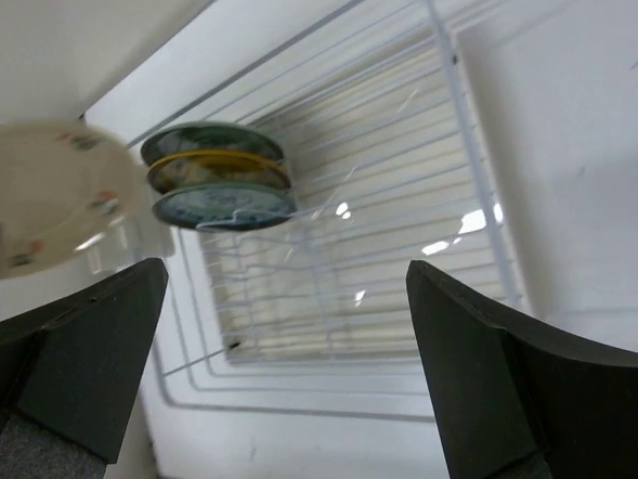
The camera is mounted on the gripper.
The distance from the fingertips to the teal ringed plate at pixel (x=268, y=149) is 30.0 centimetres.
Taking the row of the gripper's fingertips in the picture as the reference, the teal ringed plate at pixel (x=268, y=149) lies above it.
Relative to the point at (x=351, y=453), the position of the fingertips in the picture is higher.
